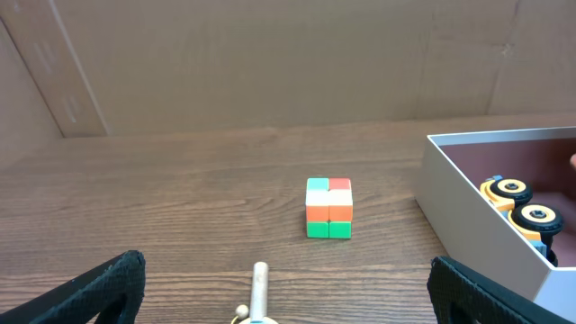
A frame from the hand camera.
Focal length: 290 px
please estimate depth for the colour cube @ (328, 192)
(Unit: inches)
Maybe 12.6 in.

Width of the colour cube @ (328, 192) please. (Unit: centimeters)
Approximately 4.8 cm.

